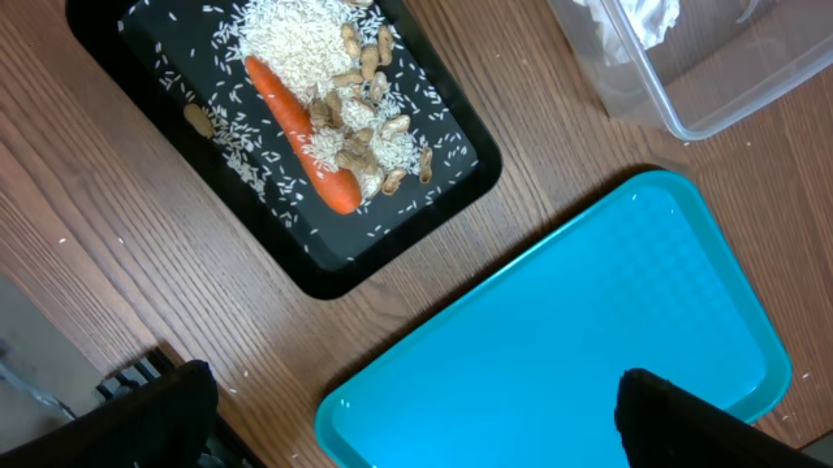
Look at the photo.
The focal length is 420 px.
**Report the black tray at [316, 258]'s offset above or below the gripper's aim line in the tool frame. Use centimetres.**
The gripper should go 10.6 cm down.

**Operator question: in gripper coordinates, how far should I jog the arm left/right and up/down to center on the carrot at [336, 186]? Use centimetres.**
You'd move 6.2 cm left and 3.7 cm down.

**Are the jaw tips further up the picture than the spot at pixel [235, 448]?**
Yes.

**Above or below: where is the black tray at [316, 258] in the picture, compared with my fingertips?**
In the picture, the black tray at [316, 258] is above the fingertips.

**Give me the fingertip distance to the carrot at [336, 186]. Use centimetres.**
That's about 24.7 cm.

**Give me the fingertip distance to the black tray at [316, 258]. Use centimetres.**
That's about 28.3 cm.

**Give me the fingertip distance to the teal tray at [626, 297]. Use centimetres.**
That's about 36.4 cm.

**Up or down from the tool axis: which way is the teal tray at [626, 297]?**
Shift down.

